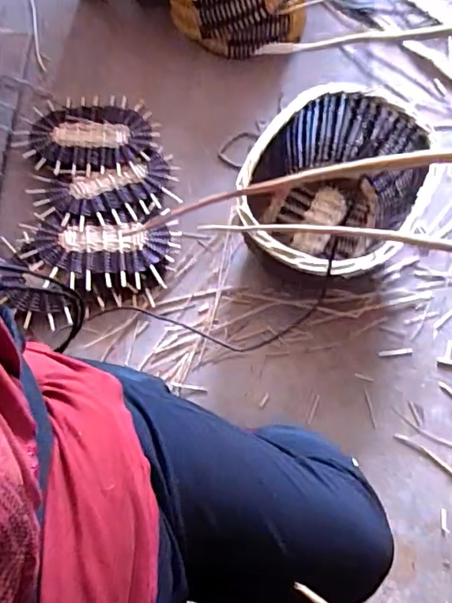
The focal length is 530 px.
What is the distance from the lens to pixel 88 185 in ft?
3.68

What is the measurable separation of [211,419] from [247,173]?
0.59m

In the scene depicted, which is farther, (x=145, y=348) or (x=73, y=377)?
(x=145, y=348)

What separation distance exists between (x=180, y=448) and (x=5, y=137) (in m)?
0.94

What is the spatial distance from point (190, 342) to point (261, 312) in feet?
0.51

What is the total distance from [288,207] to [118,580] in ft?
3.02

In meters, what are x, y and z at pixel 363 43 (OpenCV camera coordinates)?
(0.313, -0.587, 1.336)

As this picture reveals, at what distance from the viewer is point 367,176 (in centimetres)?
114.9

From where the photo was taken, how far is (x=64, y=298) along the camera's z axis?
3.304 ft

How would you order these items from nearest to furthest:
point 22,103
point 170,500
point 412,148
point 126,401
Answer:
point 170,500 → point 126,401 → point 412,148 → point 22,103

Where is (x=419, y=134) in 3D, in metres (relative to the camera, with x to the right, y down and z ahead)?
(0.366, -0.311, 1.095)

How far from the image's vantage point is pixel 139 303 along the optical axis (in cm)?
103.2

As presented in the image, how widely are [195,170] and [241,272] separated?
0.25 meters

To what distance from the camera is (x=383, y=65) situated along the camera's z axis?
135.8 cm

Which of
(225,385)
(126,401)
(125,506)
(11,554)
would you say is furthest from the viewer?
(225,385)

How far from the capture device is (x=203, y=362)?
1.00 metres

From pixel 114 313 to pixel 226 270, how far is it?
244 millimetres

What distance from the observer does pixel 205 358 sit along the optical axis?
100.5 cm

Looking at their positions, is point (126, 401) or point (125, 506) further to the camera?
point (126, 401)

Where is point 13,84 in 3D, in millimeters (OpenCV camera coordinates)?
(-498, -496, 1252)

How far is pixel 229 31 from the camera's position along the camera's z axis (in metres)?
1.30

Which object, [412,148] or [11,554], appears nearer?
[11,554]

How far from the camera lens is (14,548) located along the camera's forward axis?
0.19 m
